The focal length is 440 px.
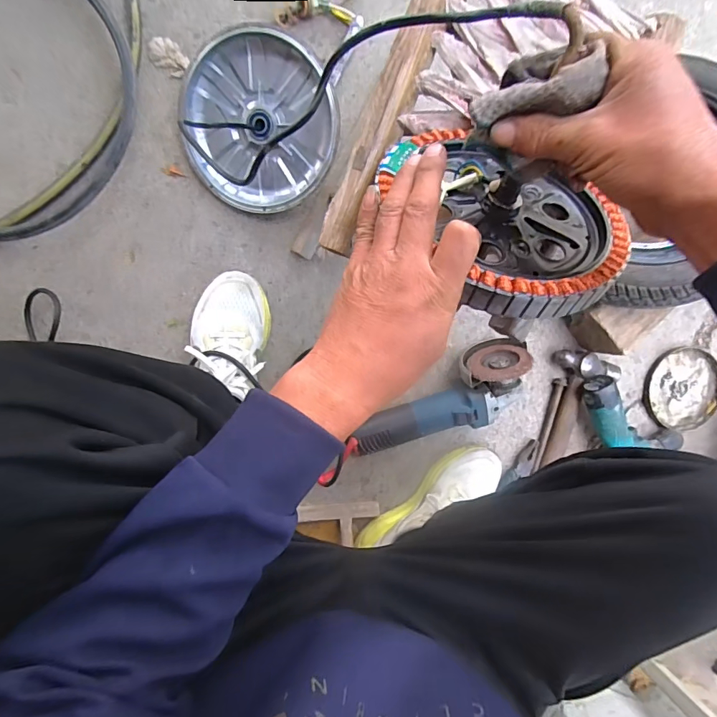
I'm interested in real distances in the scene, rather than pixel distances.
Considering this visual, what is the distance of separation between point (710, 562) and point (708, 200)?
281 millimetres

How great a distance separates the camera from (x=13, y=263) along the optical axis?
61.4cm

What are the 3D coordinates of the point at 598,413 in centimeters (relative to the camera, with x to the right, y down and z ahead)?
(37.7, 8.6, 69.6)

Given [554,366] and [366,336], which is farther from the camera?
[554,366]

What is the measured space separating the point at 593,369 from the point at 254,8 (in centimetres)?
73.5

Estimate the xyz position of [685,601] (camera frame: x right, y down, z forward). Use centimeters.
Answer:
(25.4, 18.8, 34.3)

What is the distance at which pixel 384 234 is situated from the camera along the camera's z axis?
28.8 centimetres

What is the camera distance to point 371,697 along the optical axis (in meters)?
0.247

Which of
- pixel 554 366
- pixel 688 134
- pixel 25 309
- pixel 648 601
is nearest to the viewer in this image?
pixel 688 134

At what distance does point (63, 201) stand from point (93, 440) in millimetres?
479

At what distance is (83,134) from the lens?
608 mm

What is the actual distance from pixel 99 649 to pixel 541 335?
685 millimetres

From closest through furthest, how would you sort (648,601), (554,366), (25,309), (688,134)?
(688,134)
(648,601)
(25,309)
(554,366)

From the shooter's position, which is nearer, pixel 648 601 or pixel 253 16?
pixel 648 601

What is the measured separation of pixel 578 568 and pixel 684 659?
0.795 m

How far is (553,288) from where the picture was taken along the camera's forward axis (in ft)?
0.949

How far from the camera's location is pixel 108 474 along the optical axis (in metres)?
0.242

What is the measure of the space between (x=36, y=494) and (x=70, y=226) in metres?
0.523

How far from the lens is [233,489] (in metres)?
0.244

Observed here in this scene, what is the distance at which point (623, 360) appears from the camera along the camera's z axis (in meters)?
0.758

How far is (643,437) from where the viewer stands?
75.1 centimetres

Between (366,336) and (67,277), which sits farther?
(67,277)

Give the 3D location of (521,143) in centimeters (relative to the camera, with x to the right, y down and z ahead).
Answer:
(10.2, -13.5, 27.8)
